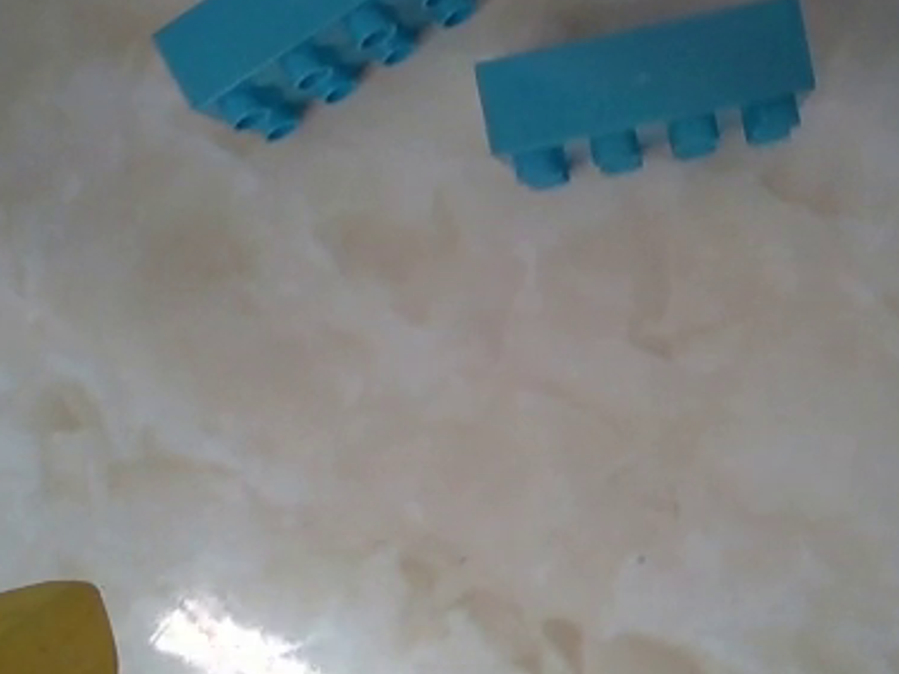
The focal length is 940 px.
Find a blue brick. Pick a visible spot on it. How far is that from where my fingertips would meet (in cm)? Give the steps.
Where the fingertips would meet: pixel (558, 628), depth ~ 9.3 cm
Blue brick: pixel (677, 72), depth ~ 18.0 cm
Ahead = object depth - fingertip depth = 18.0 - 9.3 = 8.7 cm
Right of the fingertips ~ 2.3 cm
Down from the fingertips ~ -7.4 cm
Straight-line distance = sqrt(ahead**2 + right**2 + down**2) = sqrt(8.7**2 + 2.3**2 + (-7.4)**2) = 11.7 cm
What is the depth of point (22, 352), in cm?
23.1
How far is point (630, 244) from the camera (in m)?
0.212
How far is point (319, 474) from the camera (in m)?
0.221
